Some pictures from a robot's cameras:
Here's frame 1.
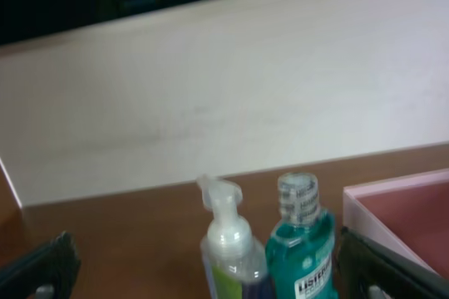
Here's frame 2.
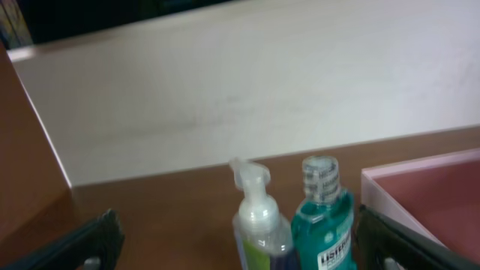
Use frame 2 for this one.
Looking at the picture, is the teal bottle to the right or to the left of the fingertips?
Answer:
right
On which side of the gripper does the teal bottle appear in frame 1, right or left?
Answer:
right
